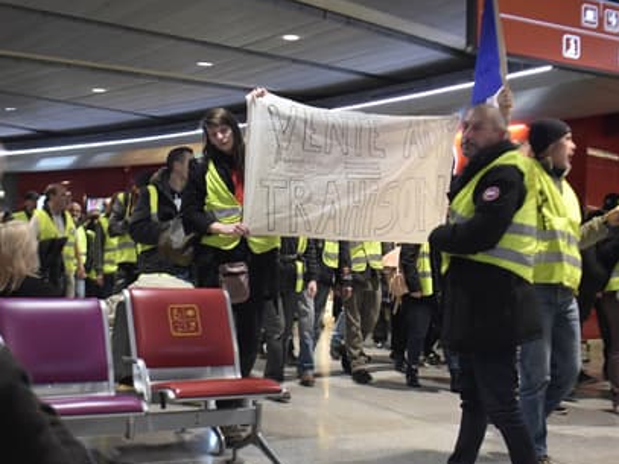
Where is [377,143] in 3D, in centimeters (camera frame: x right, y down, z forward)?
(37, -48, 438)

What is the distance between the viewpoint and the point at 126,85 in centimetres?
1275

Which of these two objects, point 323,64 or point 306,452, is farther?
point 323,64

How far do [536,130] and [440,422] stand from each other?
2121mm

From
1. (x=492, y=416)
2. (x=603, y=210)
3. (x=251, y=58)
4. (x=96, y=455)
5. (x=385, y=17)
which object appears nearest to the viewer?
(x=492, y=416)

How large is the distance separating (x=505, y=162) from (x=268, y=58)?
7.75 meters

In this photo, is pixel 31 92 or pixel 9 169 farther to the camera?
pixel 9 169

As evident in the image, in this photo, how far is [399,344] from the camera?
8.19 metres

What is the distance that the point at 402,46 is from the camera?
9947 mm

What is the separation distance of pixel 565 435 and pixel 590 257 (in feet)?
5.36

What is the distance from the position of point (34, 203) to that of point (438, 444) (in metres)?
6.24

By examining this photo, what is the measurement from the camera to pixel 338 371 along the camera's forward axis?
7583 millimetres

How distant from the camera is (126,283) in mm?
6782

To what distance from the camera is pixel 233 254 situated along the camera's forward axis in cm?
453

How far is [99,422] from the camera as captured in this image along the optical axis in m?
3.40

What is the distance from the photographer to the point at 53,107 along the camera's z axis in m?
14.9

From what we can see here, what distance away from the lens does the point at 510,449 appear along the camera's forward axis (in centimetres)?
329

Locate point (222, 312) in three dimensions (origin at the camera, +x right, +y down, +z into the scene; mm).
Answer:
(-462, 428, 4209)

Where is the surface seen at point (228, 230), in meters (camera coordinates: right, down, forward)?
(-0.42, -0.01, 4.15)

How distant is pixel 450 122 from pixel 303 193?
3.03 feet

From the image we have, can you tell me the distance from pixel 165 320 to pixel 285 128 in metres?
1.18

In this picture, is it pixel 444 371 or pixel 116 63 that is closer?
pixel 444 371

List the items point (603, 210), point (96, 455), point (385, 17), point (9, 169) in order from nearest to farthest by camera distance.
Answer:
point (96, 455) → point (603, 210) → point (385, 17) → point (9, 169)
